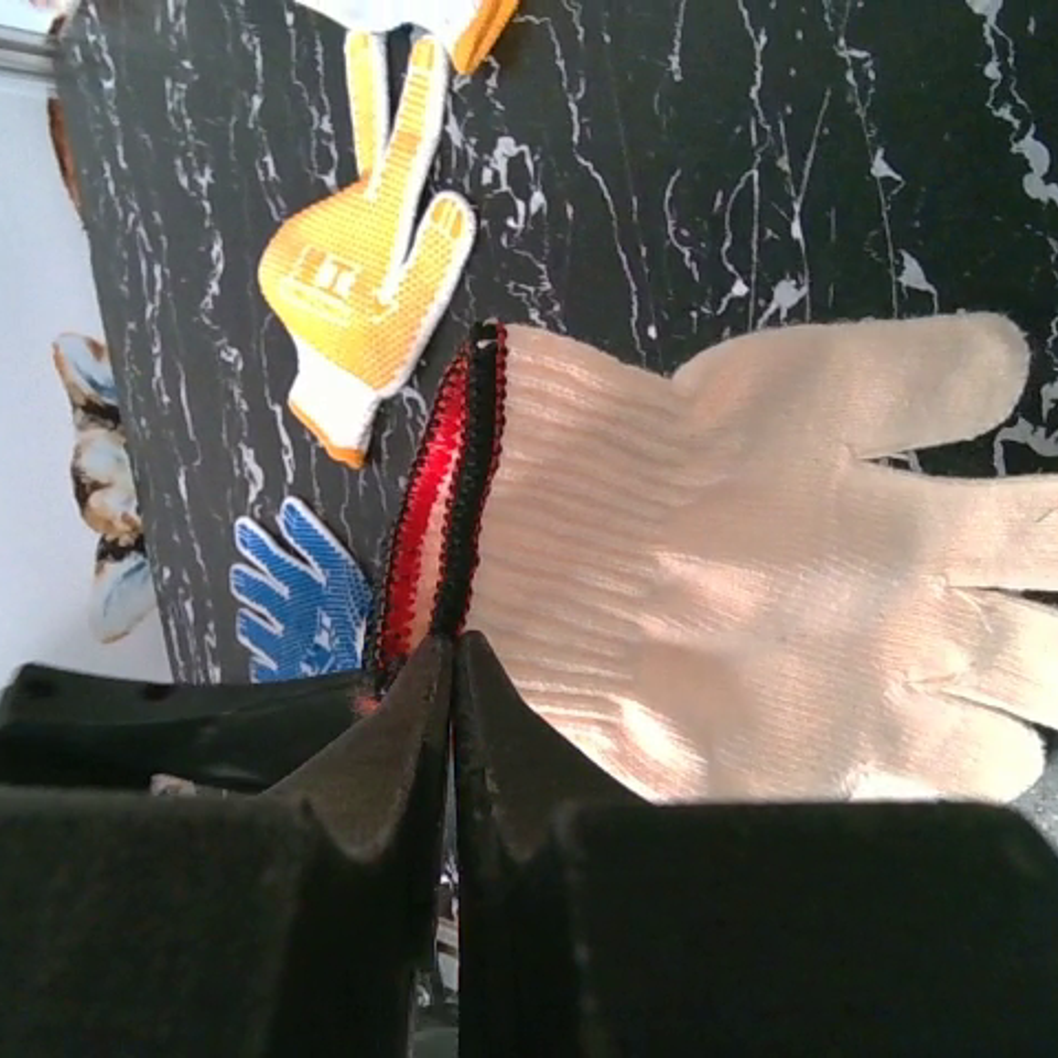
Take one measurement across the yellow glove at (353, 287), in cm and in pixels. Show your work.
Actual size ≈ 21.3 cm
Edge pixels: (302, 420), (443, 54)
Size in the image = √((443 - 302)² + (420 - 54)²) = 392 px
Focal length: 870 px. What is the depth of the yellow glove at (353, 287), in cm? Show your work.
Depth = focal length · actual size / size in the image = 870 · 21.3 / 392 = 47.3 cm
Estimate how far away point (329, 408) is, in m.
0.492
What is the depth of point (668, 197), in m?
0.317
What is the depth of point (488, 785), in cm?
8.2
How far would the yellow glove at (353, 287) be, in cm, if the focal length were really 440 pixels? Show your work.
Depth = focal length · actual size / size in the image = 440 · 21.3 / 392 = 23.9 cm
